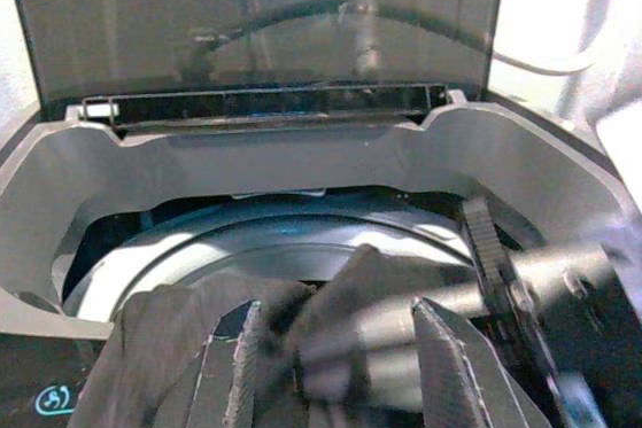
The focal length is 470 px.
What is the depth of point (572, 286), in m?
0.13
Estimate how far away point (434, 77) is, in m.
0.45
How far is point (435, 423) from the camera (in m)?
0.09
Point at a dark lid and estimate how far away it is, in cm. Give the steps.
Pixel: (102, 39)
Endpoints: (29, 50), (490, 50)
Apparent size = 490 - 29 = 461 px
Actual size ≈ 40.9 cm
Distance from the camera = focal length * actual size / apparent size = 470 * 40.9 / 461 = 41.7 cm
